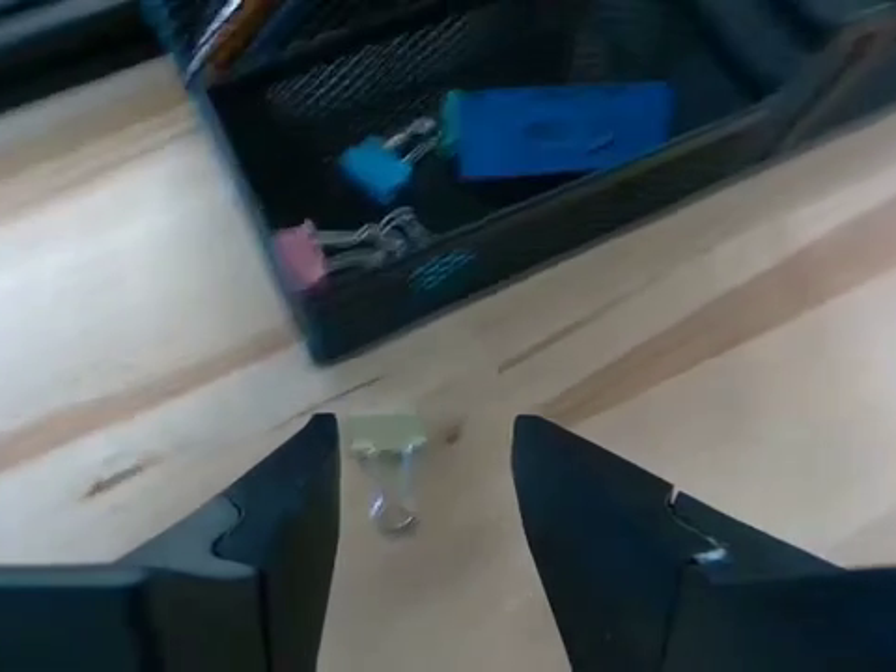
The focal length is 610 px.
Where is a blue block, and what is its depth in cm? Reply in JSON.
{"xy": [557, 127], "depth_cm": 14.4}
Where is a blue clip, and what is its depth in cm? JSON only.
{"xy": [383, 167], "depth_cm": 15.0}
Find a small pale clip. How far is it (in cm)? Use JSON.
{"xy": [389, 465], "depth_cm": 13.1}
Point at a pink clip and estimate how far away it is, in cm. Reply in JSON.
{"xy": [314, 252], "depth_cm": 14.3}
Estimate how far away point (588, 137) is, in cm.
14.3
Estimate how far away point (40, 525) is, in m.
0.128
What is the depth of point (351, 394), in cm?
13.6
